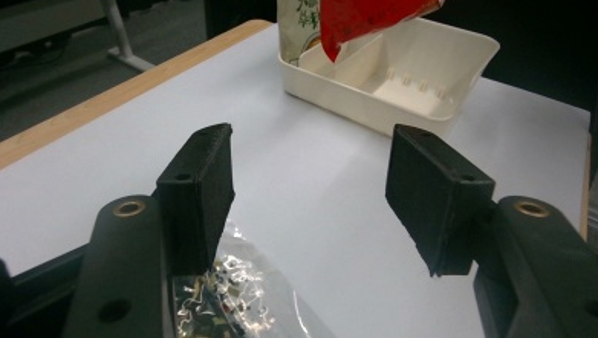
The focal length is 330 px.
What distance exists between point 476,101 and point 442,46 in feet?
0.319

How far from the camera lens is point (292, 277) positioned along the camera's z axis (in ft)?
0.880

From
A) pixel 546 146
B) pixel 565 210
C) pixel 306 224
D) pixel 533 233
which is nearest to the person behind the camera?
pixel 533 233

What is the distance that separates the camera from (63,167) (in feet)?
1.106

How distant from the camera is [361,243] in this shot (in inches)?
11.59

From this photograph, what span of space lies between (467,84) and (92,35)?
86.79 inches

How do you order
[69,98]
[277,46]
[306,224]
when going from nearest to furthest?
1. [306,224]
2. [277,46]
3. [69,98]

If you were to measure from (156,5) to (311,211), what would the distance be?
2529mm

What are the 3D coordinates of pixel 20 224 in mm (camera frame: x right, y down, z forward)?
(-248, 49, 287)

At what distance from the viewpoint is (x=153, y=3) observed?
225.1 cm

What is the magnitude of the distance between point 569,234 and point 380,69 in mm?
452

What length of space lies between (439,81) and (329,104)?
161 mm

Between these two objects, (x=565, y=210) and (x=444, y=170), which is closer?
(x=444, y=170)

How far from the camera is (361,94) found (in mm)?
370

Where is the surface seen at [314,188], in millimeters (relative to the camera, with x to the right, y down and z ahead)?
(15, 20, 337)

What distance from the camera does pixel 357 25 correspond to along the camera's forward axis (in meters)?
0.308

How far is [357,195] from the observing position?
1.095ft

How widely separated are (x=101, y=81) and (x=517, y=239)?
1892 mm

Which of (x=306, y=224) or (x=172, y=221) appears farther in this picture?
(x=306, y=224)

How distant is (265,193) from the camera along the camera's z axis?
32.9cm

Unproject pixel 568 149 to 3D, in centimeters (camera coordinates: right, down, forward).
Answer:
(32.2, -2.4, 40.2)

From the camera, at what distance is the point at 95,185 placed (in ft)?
1.058

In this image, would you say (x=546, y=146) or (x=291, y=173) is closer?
(x=291, y=173)
